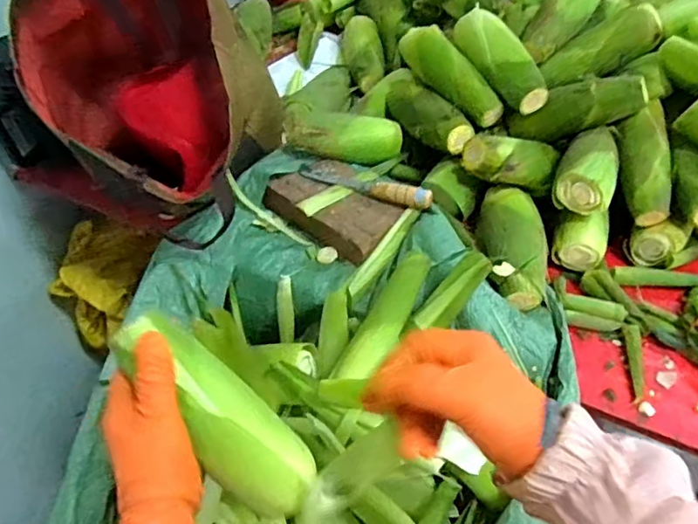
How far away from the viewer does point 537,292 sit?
659mm

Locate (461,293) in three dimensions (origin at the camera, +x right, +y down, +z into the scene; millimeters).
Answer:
(134, 38, 639)

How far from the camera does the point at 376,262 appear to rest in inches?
28.55

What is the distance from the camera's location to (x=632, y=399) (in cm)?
62.3

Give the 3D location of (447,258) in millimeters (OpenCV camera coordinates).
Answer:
(122, -5, 675)

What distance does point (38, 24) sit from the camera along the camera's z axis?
2.321 feet

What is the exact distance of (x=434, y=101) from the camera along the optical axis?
2.677 ft

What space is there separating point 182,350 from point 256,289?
0.369m

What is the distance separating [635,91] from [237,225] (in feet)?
1.891

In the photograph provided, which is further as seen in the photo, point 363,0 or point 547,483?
point 363,0

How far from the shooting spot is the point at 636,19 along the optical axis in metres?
0.760

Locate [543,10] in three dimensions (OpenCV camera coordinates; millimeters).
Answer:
(302, -391, 833)

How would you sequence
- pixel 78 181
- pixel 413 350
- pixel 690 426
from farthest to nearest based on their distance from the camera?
pixel 78 181, pixel 690 426, pixel 413 350

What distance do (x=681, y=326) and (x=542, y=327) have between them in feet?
0.609

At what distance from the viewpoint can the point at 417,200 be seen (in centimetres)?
74.1

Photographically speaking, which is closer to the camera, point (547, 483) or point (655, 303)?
point (547, 483)

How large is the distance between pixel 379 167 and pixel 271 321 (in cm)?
28.1

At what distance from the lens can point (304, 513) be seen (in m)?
0.416

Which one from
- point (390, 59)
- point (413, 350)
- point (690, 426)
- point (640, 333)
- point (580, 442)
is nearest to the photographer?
point (580, 442)

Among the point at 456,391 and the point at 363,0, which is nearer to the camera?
the point at 456,391

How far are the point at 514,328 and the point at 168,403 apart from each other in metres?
0.411

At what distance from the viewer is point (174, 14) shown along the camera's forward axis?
76.9 centimetres

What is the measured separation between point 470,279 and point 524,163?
0.207 m
